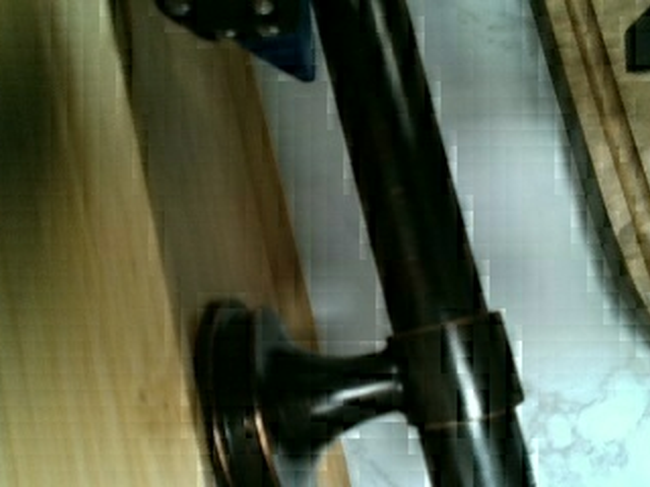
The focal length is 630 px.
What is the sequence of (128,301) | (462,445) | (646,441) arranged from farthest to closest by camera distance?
(646,441), (462,445), (128,301)

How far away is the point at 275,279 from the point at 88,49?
0.10 m

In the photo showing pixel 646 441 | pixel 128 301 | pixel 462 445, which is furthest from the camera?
pixel 646 441

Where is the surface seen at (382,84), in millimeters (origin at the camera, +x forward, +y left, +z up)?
(136, -13, 35)

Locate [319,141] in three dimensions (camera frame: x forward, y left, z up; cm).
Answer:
(22.9, 0.2, 3.8)

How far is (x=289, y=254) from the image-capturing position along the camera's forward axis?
0.690 feet

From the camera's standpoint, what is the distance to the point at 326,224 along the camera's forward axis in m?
0.23

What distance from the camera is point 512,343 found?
21.3 cm

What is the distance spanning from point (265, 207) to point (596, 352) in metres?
0.12

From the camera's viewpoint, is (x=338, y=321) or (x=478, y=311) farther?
(x=338, y=321)

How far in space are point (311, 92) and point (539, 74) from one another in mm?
82

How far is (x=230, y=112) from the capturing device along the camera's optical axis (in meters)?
0.18

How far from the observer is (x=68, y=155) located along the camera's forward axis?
10.0cm

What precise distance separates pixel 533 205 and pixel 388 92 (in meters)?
0.10

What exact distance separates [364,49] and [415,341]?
64 millimetres

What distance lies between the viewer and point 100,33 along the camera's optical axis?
0.334ft

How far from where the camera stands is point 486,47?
22.5 centimetres

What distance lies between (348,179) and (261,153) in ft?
0.12

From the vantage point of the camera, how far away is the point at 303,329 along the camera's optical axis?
203 mm

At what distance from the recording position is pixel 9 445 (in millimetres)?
97

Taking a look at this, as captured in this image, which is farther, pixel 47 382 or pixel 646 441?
pixel 646 441

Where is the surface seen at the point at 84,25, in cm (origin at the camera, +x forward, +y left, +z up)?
(10.2, 3.9, 3.5)
